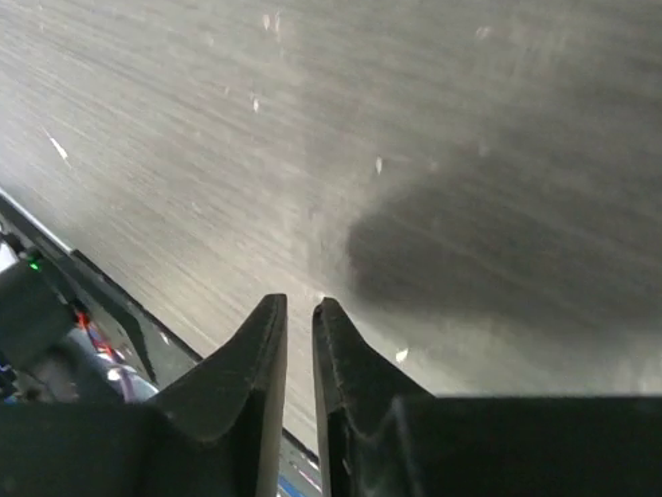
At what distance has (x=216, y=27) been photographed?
0.121 metres

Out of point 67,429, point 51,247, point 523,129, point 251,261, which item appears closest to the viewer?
point 67,429

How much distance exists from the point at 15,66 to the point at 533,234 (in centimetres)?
22.7

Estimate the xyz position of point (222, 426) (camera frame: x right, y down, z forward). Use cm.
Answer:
(-1.2, 2.0, 6.4)

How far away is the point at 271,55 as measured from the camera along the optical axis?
11.4 centimetres

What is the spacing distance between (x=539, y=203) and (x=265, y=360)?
5.1 cm

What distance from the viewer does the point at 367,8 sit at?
3.56 inches

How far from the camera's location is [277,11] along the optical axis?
0.105 m

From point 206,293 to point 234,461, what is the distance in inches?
6.83

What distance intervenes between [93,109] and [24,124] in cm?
10.2

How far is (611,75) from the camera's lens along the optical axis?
0.071 m

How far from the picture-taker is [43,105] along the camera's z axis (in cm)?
23.7

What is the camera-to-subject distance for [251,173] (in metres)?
0.147

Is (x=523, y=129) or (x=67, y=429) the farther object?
(x=523, y=129)

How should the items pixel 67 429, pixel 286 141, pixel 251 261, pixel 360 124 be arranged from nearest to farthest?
pixel 67 429 < pixel 360 124 < pixel 286 141 < pixel 251 261

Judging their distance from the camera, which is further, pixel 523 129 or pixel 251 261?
pixel 251 261

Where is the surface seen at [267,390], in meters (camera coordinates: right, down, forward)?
(-0.011, 0.024, 0.100)

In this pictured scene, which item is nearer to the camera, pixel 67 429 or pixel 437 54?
pixel 67 429

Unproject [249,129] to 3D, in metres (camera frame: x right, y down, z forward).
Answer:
(-0.019, -0.028, 0.136)

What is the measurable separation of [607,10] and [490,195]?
3.5 centimetres

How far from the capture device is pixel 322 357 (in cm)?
11.4

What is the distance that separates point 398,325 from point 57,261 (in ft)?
1.043

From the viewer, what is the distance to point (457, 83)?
87 mm
